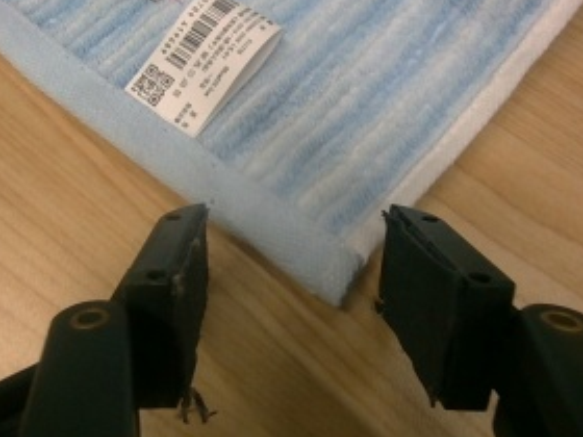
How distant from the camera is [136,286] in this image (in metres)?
0.065

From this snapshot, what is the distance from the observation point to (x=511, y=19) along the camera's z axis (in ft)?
0.483

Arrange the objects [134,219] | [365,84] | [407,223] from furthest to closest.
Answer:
1. [365,84]
2. [134,219]
3. [407,223]

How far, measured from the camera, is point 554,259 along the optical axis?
0.395ft

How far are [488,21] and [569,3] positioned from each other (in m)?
0.027

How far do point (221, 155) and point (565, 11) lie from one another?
0.118 meters

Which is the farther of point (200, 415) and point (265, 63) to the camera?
point (265, 63)

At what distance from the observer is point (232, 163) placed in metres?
0.122

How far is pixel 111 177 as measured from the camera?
0.388 ft

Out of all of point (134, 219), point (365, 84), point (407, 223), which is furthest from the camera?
point (365, 84)

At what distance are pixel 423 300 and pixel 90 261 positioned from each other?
79 mm

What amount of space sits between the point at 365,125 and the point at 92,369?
0.326 ft

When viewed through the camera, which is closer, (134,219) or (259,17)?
(134,219)

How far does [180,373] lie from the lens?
7.0 centimetres

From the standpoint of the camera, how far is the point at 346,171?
0.124 metres

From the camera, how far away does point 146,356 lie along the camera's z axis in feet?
0.225

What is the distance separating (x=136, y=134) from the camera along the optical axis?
0.402 feet

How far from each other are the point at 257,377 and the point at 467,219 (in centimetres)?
6.8

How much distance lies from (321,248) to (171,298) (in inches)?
2.18

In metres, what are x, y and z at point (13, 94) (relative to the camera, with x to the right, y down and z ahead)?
(-0.081, -0.036, 0.126)

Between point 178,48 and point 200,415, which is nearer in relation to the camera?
point 200,415

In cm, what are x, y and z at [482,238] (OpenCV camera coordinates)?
(4.9, 0.5, 12.1)

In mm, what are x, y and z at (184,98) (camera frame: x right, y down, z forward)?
(-31, -34, 127)
